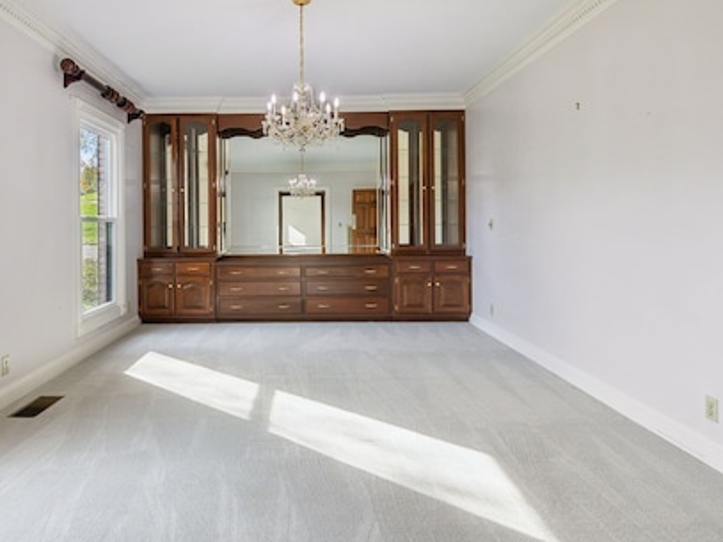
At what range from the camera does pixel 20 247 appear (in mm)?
3036

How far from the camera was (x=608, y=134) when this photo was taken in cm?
331

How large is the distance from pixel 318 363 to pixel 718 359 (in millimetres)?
2562

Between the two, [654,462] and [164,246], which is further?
[164,246]

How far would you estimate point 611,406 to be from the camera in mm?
3388

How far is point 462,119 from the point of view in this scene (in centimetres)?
598

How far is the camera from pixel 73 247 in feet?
12.5

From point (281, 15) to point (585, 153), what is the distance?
2284mm

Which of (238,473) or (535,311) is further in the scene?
(535,311)

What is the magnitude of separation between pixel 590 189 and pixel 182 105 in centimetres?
436

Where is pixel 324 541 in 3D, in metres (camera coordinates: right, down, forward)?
(-0.15, 0.96, 1.87)

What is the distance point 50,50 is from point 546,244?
4.10m

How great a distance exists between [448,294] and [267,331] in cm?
214

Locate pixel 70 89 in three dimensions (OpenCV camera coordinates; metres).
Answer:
(-2.36, -1.47, 3.68)

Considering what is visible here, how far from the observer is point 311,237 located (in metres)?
8.69

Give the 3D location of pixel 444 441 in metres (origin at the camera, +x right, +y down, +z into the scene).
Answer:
(0.41, 0.89, 2.79)

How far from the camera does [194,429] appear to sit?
275cm

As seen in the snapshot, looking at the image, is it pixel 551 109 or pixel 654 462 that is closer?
pixel 654 462

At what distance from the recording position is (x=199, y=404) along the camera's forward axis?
314 centimetres

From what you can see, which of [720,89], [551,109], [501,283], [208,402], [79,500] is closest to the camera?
[79,500]

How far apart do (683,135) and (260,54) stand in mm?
3048

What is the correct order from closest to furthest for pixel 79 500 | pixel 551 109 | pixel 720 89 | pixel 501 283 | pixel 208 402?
pixel 79 500, pixel 720 89, pixel 208 402, pixel 551 109, pixel 501 283

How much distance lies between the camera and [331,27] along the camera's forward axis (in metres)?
3.61
